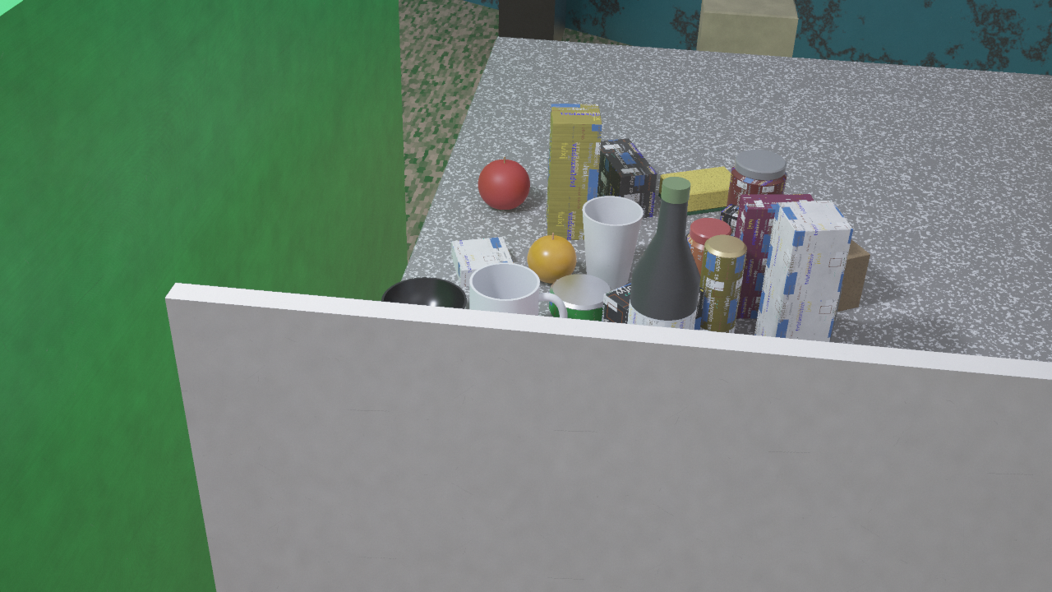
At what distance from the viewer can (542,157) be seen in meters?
1.93

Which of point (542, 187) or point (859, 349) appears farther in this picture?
point (542, 187)

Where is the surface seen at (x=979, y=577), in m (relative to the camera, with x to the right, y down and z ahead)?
(0.340, 0.211, 0.859)

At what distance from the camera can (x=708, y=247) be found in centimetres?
143.6

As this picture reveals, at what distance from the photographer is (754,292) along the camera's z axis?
1.52 meters

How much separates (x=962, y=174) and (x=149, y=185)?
1325mm

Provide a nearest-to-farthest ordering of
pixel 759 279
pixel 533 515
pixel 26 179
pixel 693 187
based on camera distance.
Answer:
pixel 533 515 < pixel 26 179 < pixel 759 279 < pixel 693 187

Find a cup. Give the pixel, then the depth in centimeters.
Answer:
(611,239), 153.7 centimeters

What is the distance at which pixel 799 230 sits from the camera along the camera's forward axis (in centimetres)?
131.5

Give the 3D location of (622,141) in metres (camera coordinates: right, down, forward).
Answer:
(0.153, -0.245, 1.813)

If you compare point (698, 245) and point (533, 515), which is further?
point (698, 245)

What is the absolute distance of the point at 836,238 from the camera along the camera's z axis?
132.6 cm

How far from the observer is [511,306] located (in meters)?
1.39

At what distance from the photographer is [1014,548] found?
2.755ft

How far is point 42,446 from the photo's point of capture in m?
1.06

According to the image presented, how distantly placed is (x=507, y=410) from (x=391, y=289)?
714mm

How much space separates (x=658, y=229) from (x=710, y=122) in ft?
2.87

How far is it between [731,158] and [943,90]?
556mm
